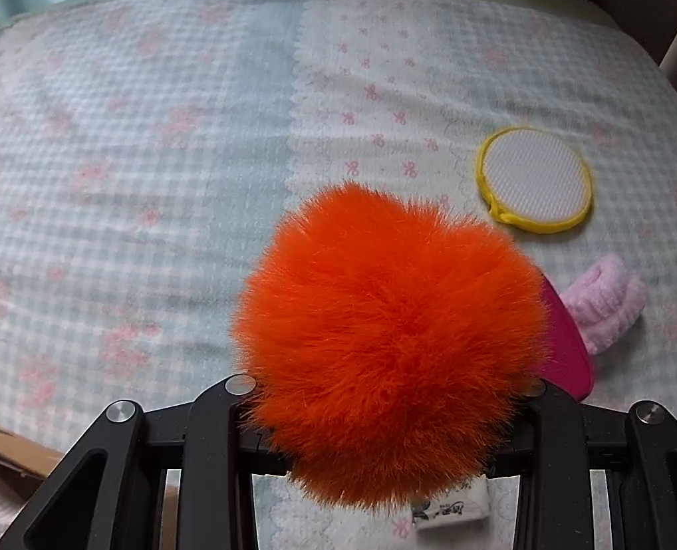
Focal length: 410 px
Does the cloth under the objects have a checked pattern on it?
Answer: Yes, parts of the cloth have a pale blue and white checked pattern.
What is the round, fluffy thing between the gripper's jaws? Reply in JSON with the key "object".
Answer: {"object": "pompom"}
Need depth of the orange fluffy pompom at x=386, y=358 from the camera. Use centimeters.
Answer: 6.7
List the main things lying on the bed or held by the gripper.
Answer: Orange pompom, yellow-rimmed white disc, magenta item, pink fuzzy band, small white printed packet
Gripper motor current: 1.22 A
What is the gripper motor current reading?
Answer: 1.22 A
